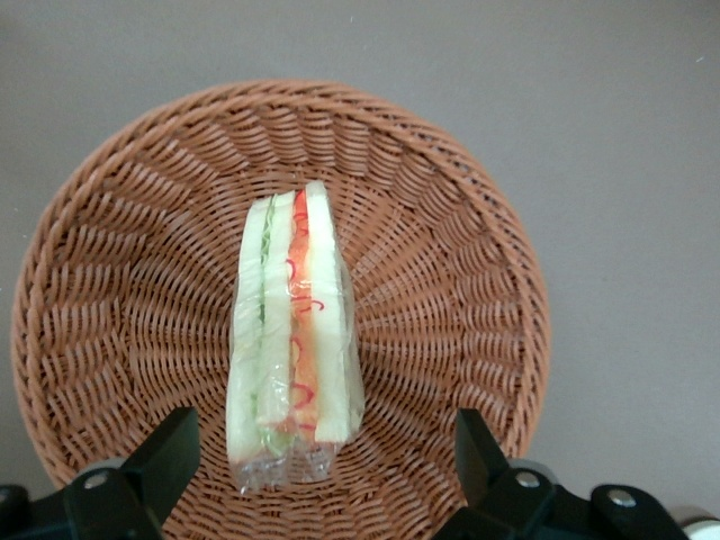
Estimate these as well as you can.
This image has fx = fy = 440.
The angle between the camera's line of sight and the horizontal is 85 degrees.
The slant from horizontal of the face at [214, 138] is 62 degrees.
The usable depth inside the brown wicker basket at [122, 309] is 4.7 cm.
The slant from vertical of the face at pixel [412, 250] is 86 degrees.
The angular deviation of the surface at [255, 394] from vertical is 63 degrees.
